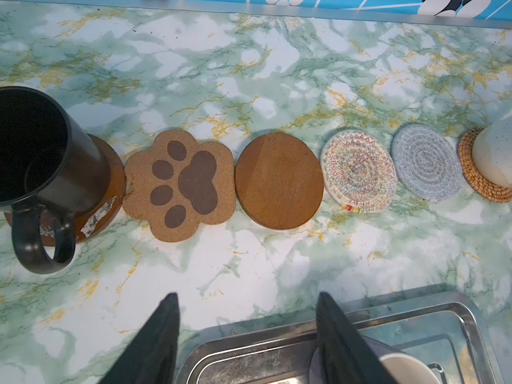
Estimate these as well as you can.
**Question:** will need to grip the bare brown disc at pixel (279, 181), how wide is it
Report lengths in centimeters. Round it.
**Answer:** 11 centimeters

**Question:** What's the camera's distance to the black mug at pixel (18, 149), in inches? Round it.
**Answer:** 9 inches

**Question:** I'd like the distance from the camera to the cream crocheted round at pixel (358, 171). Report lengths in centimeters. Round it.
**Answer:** 34 centimeters

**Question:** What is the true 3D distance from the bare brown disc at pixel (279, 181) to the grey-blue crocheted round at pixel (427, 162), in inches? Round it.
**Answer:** 9 inches

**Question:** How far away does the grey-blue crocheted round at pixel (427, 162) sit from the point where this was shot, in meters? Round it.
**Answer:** 0.36 meters

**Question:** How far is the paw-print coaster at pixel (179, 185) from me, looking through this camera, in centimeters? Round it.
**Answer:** 30 centimeters

